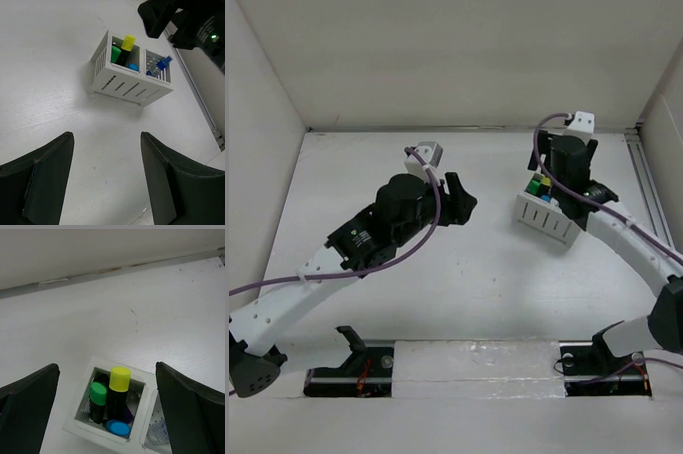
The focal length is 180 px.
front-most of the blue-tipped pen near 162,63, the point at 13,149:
point at 13,149
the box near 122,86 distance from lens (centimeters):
46.1
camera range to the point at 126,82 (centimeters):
44.0
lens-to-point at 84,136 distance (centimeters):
45.5
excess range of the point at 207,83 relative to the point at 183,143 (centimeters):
11.5
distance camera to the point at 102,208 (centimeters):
42.0
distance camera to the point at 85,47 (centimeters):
54.0
